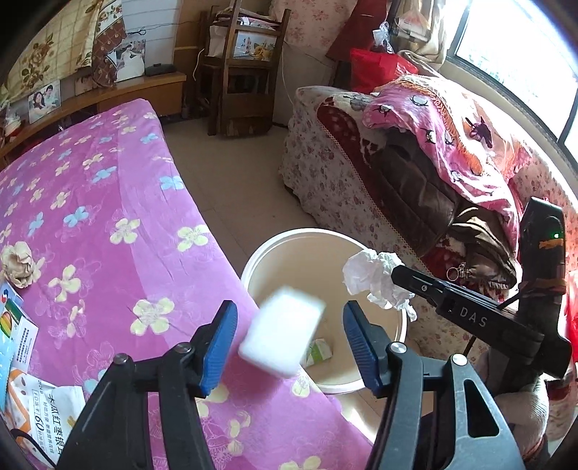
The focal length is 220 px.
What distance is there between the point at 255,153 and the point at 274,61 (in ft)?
2.127

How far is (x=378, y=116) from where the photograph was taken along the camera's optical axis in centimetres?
44.2

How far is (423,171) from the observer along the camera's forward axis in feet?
1.541

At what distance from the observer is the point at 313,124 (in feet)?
2.239

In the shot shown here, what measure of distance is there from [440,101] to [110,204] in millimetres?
762

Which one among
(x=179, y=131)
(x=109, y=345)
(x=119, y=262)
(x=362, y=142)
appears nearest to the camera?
(x=109, y=345)

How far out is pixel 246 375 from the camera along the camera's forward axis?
0.487ft

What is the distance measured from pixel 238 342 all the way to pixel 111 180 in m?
0.285

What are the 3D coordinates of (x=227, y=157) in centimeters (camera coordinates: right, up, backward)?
(-33.1, 48.6, -109.1)

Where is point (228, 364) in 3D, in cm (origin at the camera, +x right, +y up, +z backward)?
(-4.6, -8.9, -15.1)

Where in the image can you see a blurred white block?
[282,331]

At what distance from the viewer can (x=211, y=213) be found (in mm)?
831

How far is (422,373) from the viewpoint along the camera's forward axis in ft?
0.197

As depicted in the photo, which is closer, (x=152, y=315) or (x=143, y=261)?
(x=152, y=315)

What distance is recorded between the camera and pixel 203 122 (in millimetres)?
1332

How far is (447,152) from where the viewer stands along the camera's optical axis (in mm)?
440

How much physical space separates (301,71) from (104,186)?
146.6cm

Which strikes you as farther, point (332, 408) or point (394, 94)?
point (394, 94)
